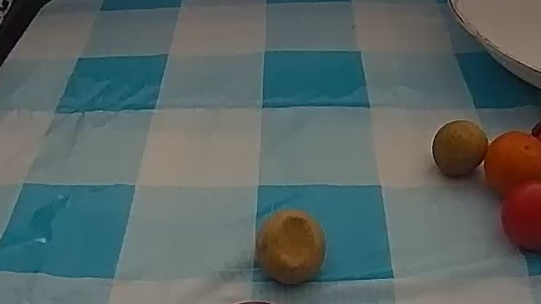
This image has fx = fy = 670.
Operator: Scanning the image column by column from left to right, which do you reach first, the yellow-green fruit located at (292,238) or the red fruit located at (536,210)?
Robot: the yellow-green fruit
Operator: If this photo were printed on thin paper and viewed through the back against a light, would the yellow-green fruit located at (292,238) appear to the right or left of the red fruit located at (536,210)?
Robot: right
